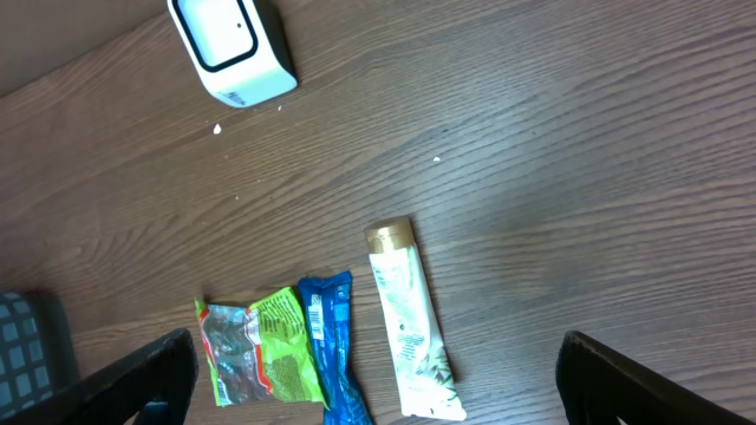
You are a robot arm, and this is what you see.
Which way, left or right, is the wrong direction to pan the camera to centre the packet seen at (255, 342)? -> Right
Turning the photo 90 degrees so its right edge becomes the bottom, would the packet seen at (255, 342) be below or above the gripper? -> Above
